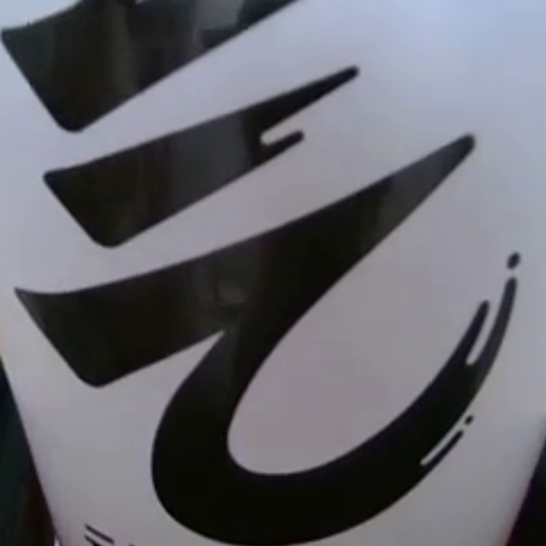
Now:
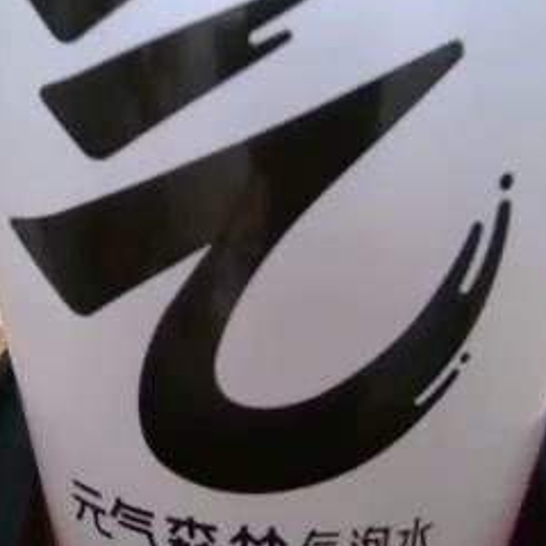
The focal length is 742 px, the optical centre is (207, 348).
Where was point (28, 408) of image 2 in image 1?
on the gripper
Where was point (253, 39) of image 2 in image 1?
moved
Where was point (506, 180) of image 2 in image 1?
moved
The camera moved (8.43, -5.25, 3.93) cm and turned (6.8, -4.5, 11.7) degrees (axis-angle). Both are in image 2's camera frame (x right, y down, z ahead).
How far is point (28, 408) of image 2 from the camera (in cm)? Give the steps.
In image 1: it moves with the camera, so can't triangulate
Depth ≈ 8.1 cm
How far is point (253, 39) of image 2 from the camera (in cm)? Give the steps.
In image 1: it moved, so can't triangulate
Depth ≈ 5.2 cm
